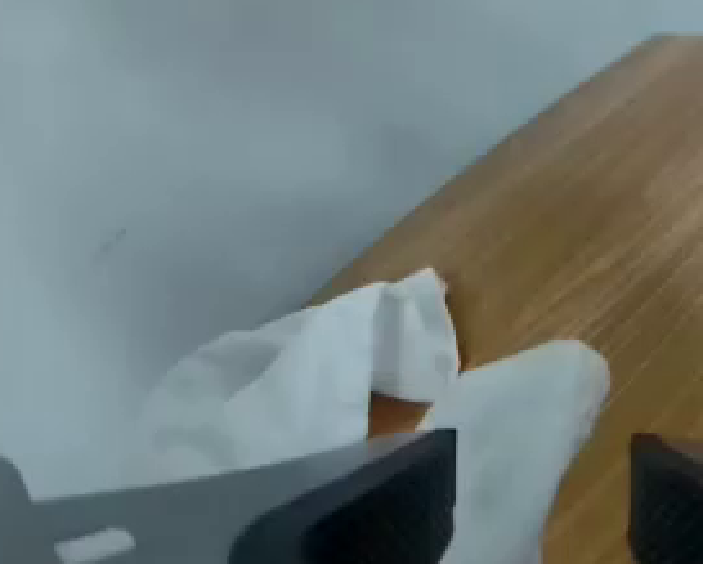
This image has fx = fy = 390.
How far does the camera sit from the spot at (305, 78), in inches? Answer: 24.5 inches
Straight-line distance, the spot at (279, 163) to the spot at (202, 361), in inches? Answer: 16.3 inches
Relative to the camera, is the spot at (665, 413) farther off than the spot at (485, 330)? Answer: no
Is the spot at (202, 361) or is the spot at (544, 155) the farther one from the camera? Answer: the spot at (202, 361)
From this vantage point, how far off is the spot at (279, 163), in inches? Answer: 26.7 inches
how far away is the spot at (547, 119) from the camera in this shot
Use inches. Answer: 13.6 inches
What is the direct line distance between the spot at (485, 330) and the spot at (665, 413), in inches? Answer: 4.6 inches
